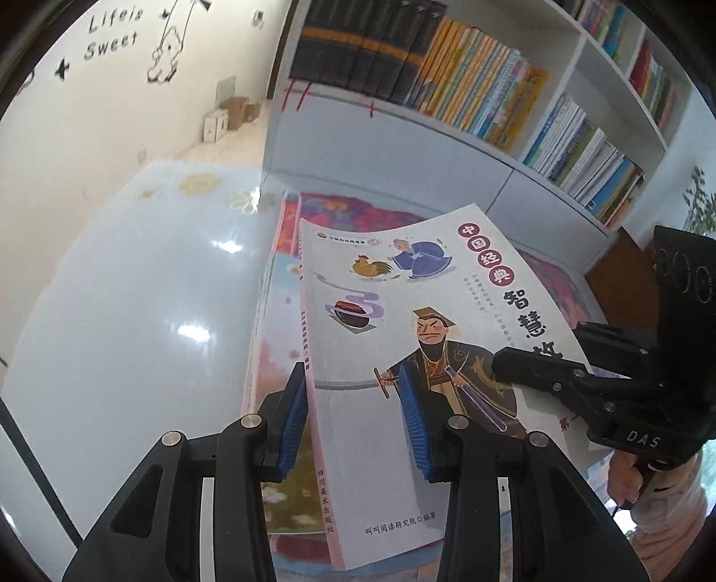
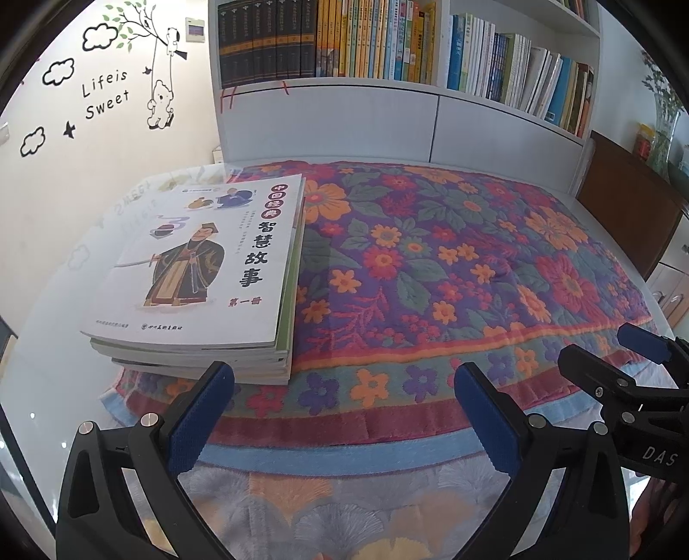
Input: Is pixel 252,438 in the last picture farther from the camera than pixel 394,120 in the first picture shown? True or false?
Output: False.
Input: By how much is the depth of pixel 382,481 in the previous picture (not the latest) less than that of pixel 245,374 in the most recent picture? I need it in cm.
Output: 6.0 cm.
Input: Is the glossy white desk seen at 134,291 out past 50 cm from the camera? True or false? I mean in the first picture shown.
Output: False.
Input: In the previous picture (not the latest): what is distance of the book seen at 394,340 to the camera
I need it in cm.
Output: 14.8 cm.
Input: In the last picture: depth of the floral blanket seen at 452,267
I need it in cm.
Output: 27.6 cm.
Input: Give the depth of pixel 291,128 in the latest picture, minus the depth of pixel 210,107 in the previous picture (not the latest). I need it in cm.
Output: -133.6 cm.
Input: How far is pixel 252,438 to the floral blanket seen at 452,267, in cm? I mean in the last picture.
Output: 25.5 cm.
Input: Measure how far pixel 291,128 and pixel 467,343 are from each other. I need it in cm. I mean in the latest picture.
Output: 54.8 cm.
